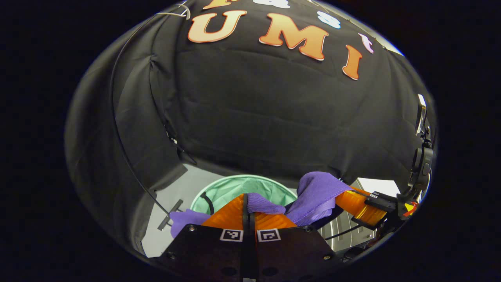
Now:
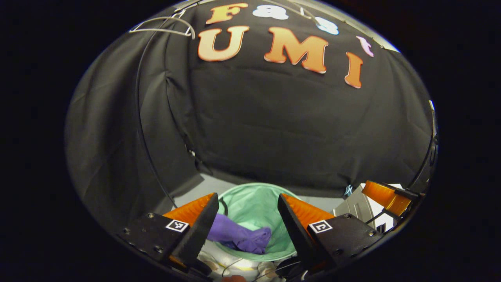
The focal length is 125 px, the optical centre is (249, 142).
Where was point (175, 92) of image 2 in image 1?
[159, 75]
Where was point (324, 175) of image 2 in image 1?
[315, 167]
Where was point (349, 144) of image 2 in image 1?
[342, 135]
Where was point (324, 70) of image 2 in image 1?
[322, 58]
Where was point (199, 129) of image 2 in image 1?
[181, 115]
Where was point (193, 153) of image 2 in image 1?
[175, 141]
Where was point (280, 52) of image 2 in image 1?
[276, 36]
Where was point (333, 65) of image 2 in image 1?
[331, 54]
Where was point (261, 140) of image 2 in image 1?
[249, 127]
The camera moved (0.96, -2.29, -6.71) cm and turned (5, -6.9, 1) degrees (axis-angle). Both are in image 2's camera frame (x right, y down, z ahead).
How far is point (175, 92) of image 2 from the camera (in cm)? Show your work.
Same point in image 1: (159, 75)
Lens distortion: too large to triangulate
Depth ~ 68.9 cm
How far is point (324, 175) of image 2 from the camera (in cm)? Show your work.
Same point in image 1: (315, 167)
Lens distortion: too large to triangulate
Depth ~ 78.8 cm
